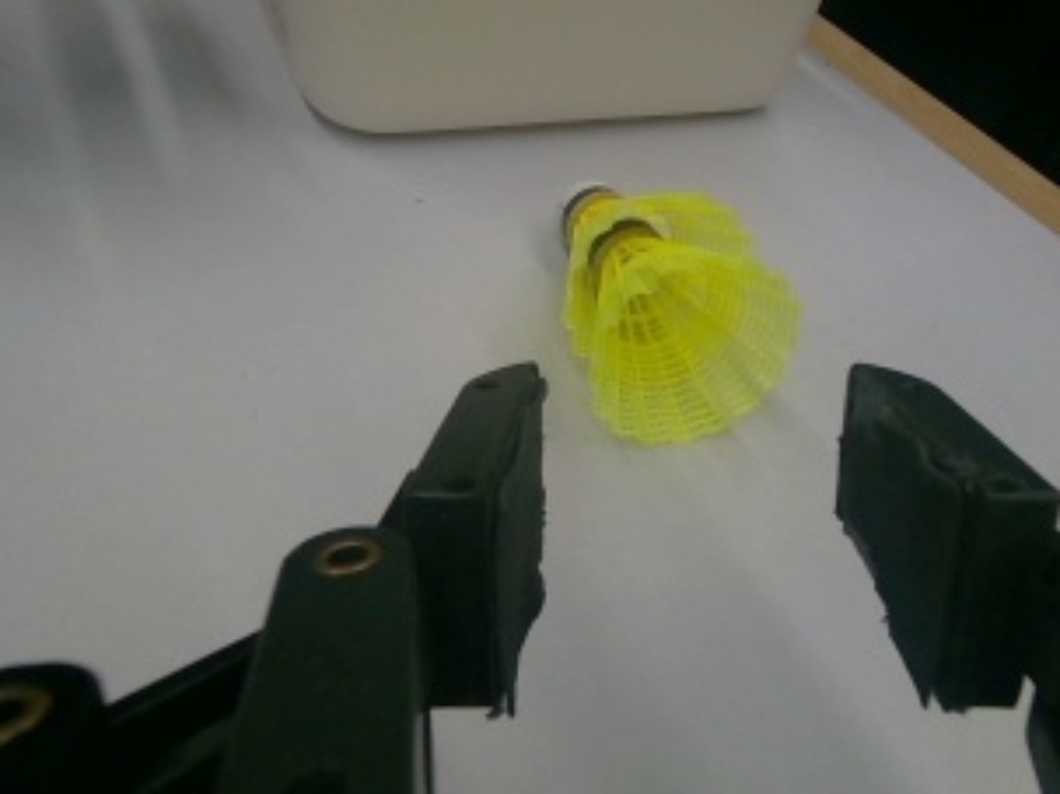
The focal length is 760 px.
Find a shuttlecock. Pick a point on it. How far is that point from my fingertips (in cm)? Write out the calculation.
Where the fingertips would meet: pixel (688, 418), depth ≈ 11.2 cm
Shuttlecock: pixel (676, 313), depth ≈ 25.3 cm
Ahead = object depth - fingertip depth = 25.3 - 11.2 = 14.1 cm
Right of the fingertips ≈ 0.7 cm
Down from the fingertips ≈ -2.7 cm
Straight-line distance = √(ahead² + right² + down²) = √(14.1² + 0.7² + (-2.7)²) = 14.4 cm
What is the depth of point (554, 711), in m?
0.17
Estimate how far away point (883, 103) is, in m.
0.48
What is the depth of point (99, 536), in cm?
17.8
